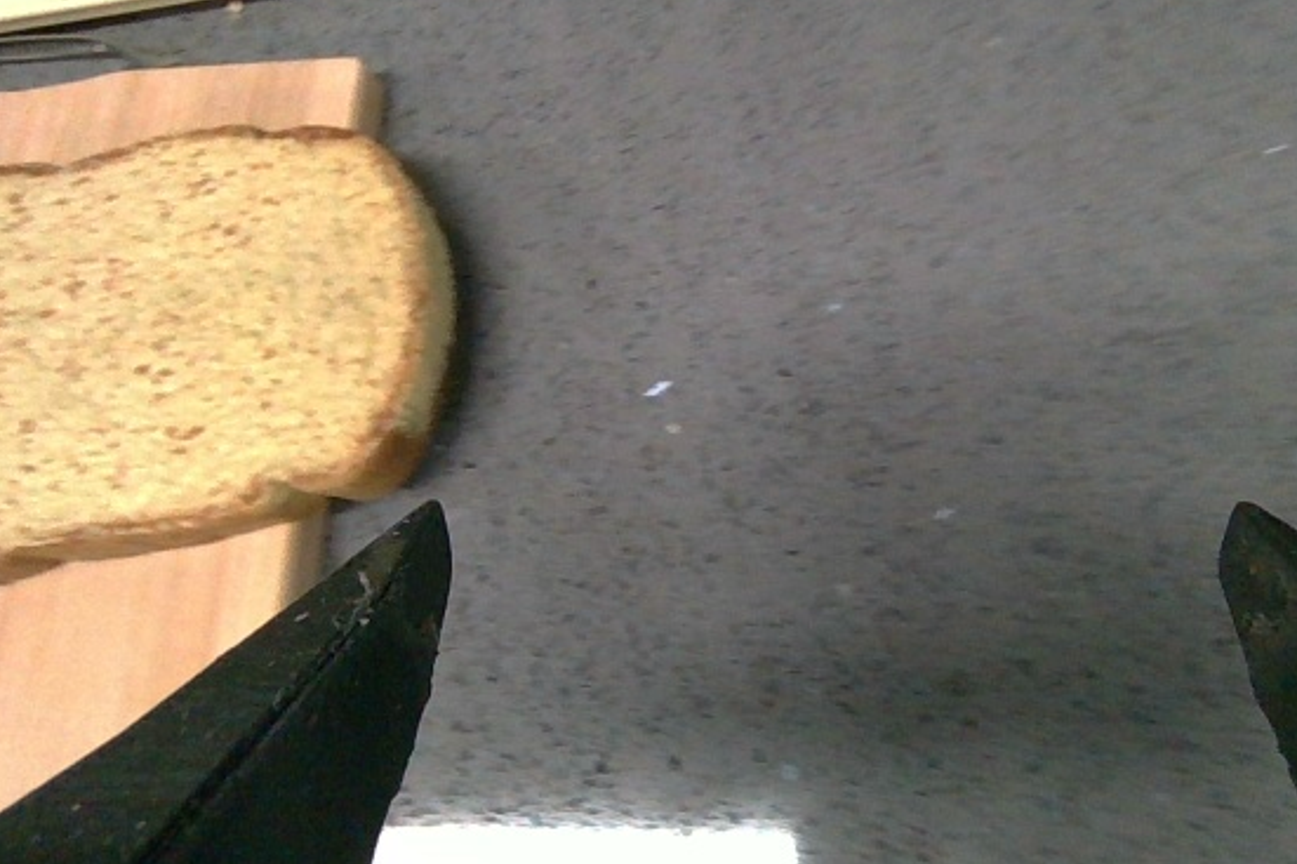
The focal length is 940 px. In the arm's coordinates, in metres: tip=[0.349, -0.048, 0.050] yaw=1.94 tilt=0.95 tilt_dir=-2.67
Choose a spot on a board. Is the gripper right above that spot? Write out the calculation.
Board: pixel (95, 643)
Going straight down, the gripper lands at: (844, 642)
Gap right in the picture: about -0.173 m
Gap up in the picture: about -0.004 m
Picture right, in the arm's axes = (cos(yaw), sin(yaw)) = (cos(1.94), sin(1.94)) = (-0.361, 0.933)
Picture up, in the arm's axes = (-sin(yaw), cos(yaw)) = (-0.933, -0.361)
Move = gap right * picture right + gap up * picture up = -0.173 * (-0.361, 0.933) + (-0.004) * (-0.933, -0.361) = (0.066, -0.160) m
New position = tip + move = (0.349, -0.048) + (0.066, -0.160) = (0.415, -0.208) m
Length of the move = sqrt(0.066^2 + (-0.160)^2) = 0.173 m
Lined up (within 0.02 m)? 0.173 >= 0.02, so no
